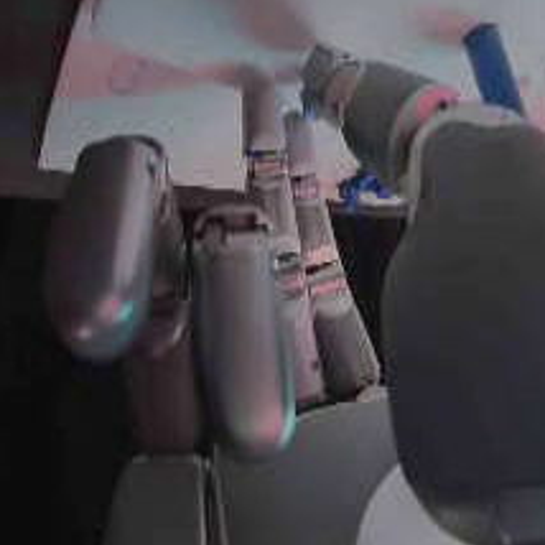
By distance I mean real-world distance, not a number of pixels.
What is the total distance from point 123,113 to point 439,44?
145 millimetres

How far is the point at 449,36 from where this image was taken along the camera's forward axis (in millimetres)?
120

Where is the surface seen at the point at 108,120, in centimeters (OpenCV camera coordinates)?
(-7.8, -5.0, 14.7)

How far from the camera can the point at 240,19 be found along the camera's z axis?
0.338ft

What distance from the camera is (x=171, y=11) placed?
0.095 metres

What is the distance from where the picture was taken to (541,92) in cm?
17.7

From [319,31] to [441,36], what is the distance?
0.059 m

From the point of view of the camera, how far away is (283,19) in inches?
4.13

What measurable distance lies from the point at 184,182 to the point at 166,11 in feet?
0.467

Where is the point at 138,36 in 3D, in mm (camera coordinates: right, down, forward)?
(-49, -59, 104)

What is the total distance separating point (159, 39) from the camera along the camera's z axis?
0.106 meters

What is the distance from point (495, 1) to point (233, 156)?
0.158m

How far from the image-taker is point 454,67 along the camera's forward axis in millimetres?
141

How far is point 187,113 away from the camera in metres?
0.153

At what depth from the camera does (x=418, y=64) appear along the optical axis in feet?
0.449

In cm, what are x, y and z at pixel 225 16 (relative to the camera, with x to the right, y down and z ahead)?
(-1.9, -6.5, 10.1)
